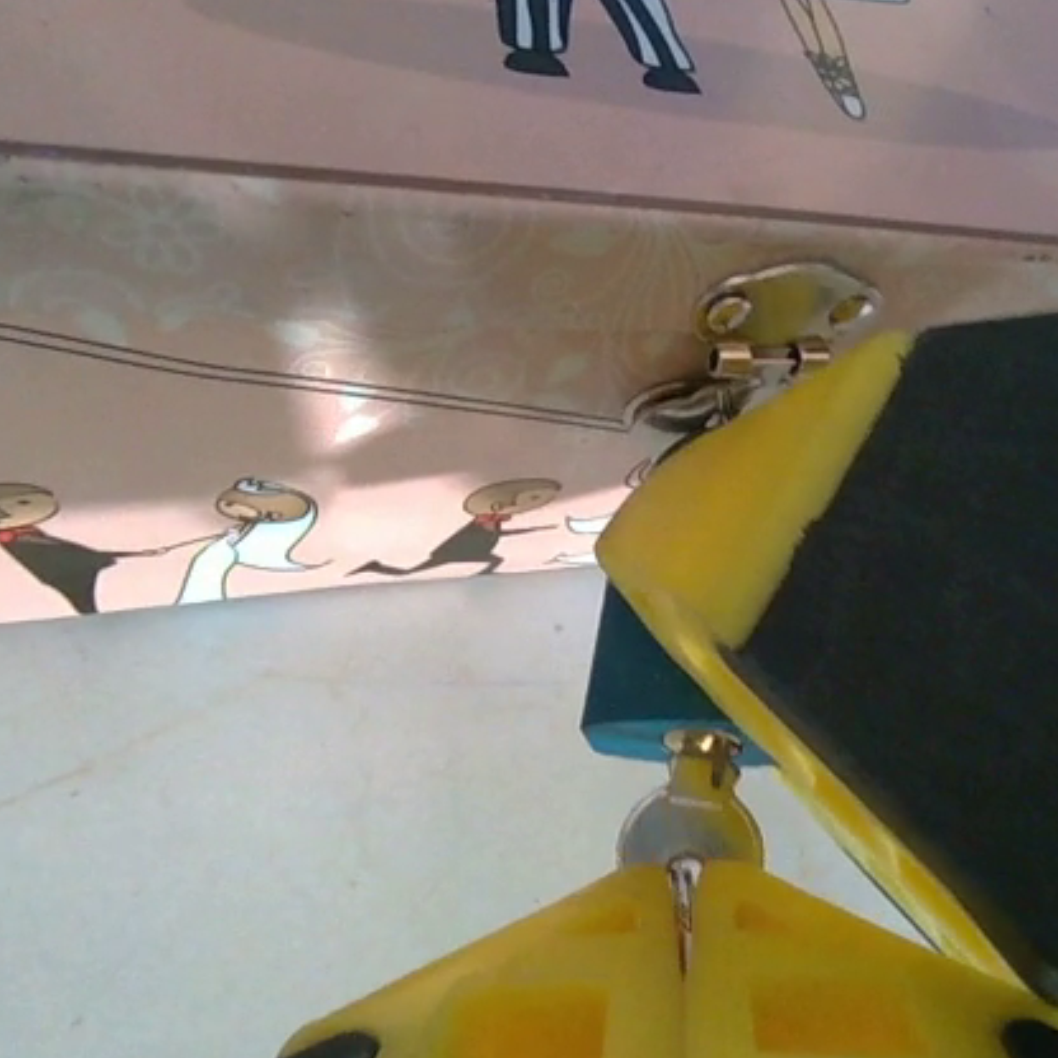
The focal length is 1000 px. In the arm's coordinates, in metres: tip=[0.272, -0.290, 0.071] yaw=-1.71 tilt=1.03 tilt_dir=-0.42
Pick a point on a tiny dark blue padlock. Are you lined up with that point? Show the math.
Tiny dark blue padlock: at (657, 710)
Going straight down, the gripper lands at: (689, 922)
Offset right in the image ≈ -0.006 m
Offset up in the image ≈ 0.017 m
Image right, in the arm's axes = (cos(yaw), sin(yaw)) = (cos(-1.71), sin(-1.71)) = (-0.139, -0.990)
Image up, in the arm's axes = (-sin(yaw), cos(yaw)) = (0.990, -0.139)
Move = offset right · image right + offset up · image up = -0.006 · (-0.139, -0.990) + 0.017 · (0.990, -0.139) = (0.018, 0.004) m
Goal = tip + move = (0.272, -0.290) + (0.018, 0.004) = (0.290, -0.286) m
Length of the move = √(0.018² + 0.004²) = 0.018 m
Lined up (within 0.02 m)? 0.018 < 0.02, so yes
